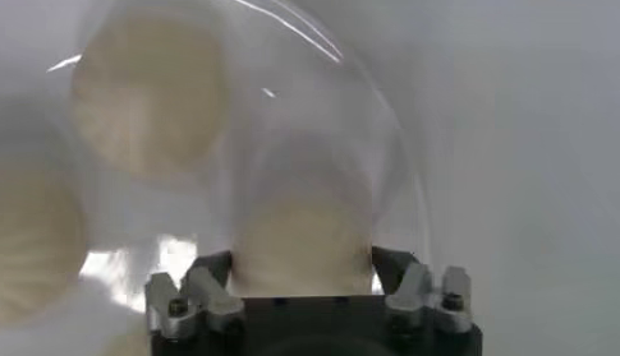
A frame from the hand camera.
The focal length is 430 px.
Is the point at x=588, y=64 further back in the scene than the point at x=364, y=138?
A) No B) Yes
B)
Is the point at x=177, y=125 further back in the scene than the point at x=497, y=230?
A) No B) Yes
A)
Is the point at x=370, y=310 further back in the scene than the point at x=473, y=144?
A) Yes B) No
B)
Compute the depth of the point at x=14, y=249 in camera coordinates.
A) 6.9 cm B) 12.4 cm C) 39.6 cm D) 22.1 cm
D)
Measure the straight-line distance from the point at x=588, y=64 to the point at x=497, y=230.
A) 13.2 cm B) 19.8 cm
A)
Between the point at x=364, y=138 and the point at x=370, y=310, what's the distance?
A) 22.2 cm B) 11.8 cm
B)
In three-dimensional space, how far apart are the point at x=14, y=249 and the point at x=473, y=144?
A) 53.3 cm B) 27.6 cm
B)
